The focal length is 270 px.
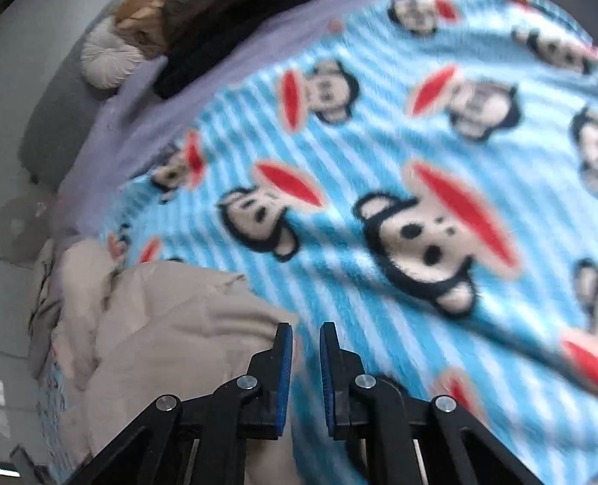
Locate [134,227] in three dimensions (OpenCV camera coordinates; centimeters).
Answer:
(-18.4, -2.0, 25.6)

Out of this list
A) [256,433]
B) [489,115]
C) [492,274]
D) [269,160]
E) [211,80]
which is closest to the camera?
[256,433]

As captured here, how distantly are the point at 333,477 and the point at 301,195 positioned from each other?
0.17 meters

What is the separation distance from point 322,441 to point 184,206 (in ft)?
0.68

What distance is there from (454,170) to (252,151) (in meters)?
0.15

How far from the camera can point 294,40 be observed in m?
0.25

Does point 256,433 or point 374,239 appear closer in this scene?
point 256,433

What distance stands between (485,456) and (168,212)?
266 mm

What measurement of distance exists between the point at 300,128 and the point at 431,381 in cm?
18.6

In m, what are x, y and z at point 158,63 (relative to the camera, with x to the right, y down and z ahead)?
(-0.523, -0.685, 0.720)

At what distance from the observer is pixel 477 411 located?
76 mm

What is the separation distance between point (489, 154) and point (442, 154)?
2.8cm

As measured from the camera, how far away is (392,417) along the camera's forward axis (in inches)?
2.15

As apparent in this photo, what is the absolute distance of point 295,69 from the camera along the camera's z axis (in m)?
0.21

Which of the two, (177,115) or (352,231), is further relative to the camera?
(177,115)

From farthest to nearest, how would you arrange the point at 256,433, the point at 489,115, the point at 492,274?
the point at 489,115 → the point at 492,274 → the point at 256,433

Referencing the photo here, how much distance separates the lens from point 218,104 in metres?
0.23

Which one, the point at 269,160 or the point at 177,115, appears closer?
the point at 269,160

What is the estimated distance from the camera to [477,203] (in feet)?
0.35

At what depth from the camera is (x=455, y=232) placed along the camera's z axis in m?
0.11

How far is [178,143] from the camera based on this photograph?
0.24m

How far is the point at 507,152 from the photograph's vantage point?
0.10 metres

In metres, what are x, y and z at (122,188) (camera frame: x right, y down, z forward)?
(-0.206, -0.068, 0.256)
